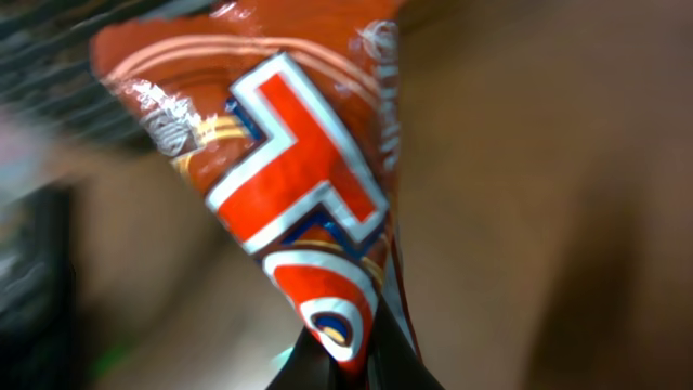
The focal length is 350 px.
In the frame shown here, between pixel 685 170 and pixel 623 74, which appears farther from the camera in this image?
pixel 623 74

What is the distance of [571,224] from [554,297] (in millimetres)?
56

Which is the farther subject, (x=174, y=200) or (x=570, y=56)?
(x=174, y=200)

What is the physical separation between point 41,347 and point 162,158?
0.209 meters

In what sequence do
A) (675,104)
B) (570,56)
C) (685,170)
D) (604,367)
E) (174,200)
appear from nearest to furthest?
(604,367)
(685,170)
(675,104)
(570,56)
(174,200)

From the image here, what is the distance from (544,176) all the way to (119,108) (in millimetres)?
388

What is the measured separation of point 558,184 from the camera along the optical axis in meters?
0.273

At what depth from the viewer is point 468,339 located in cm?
24.3

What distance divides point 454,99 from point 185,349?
0.328 metres

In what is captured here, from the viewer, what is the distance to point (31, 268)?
347mm

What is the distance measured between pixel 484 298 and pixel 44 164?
0.547 m

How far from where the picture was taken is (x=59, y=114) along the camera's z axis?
329mm

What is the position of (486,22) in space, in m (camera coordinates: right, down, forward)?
(0.151, -0.180, 0.367)

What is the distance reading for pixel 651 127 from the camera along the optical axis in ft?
0.898

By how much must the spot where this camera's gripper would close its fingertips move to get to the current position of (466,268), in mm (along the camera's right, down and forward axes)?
(93, 21, 169)

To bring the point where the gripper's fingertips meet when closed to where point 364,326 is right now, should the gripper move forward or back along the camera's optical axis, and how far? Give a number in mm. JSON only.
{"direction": "back", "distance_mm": 26}

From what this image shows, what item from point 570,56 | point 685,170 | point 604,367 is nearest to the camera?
point 604,367

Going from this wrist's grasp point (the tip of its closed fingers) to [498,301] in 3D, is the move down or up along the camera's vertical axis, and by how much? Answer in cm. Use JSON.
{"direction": "down", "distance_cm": 4.2}

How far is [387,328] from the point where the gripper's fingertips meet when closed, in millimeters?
25

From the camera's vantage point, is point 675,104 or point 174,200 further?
point 174,200

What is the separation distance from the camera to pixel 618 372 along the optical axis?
21.3 centimetres

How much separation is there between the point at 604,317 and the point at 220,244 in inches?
12.11

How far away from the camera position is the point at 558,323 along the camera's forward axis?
0.764ft

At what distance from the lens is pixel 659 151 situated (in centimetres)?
26.4

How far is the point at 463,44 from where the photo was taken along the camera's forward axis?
1.182 ft

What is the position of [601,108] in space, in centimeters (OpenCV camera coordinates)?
(21.6, -7.1, 29.1)

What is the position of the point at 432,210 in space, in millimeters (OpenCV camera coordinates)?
(74, 14, 291)
